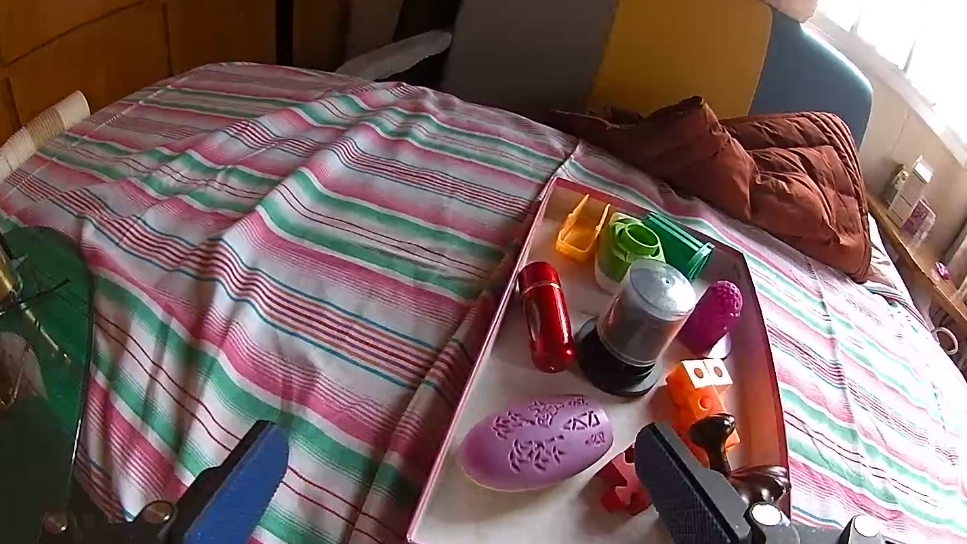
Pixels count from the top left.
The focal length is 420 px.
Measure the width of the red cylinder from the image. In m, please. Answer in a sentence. The red cylinder has a width of 0.025 metres.
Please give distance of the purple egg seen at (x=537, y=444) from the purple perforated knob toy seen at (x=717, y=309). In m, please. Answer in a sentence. A straight line from the purple egg seen at (x=537, y=444) to the purple perforated knob toy seen at (x=717, y=309) would be 0.171 metres long.
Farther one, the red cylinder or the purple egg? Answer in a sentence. Ranking the red cylinder and the purple egg by depth, the farther comes out as the red cylinder.
